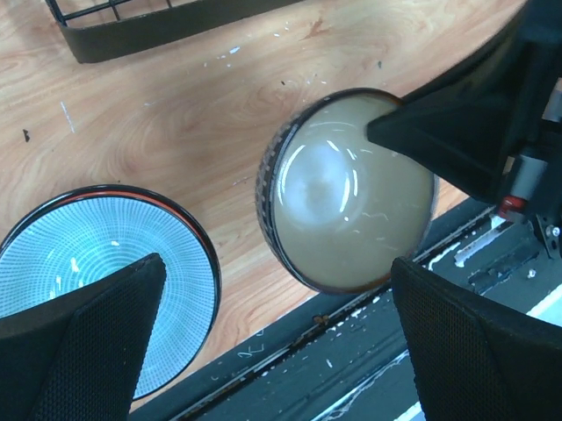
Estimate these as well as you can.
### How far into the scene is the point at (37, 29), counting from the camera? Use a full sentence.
The distance between the lens and the point at (37, 29) is 25.1 cm.

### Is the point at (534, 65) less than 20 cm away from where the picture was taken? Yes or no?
Yes

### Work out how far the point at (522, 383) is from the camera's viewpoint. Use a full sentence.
Measured from the camera, the point at (522, 383) is 6.9 cm away.

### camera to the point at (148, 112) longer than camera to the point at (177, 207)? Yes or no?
Yes

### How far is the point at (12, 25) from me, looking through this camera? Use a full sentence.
The point at (12, 25) sits 24.7 cm from the camera.

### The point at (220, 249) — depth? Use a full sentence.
The distance from the camera to the point at (220, 249) is 30.0 cm.

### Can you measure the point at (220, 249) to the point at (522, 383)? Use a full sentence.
Taking depth into account, the point at (220, 249) and the point at (522, 383) are 24.9 cm apart.

